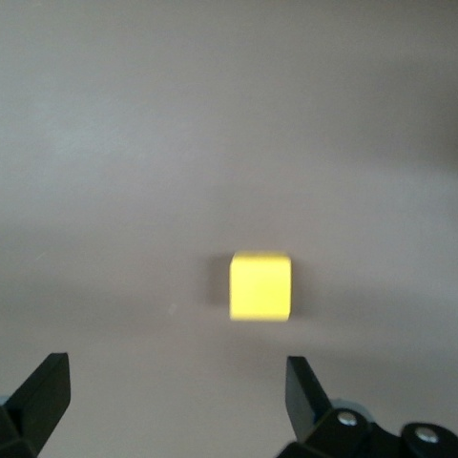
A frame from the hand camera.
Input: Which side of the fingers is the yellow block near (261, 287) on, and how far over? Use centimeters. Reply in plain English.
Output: Centering the tool tip on the yellow block near (261, 287) calls for a sideways translation of 5.8 centimeters right.
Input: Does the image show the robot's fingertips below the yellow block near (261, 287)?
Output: Yes.
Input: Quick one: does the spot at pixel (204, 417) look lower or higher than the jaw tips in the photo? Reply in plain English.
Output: The spot at pixel (204, 417) is lower in the photo.
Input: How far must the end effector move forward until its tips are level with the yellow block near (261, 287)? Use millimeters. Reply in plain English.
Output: Along where the gripper points, the separation between its tips and the yellow block near (261, 287) is 139 millimeters.
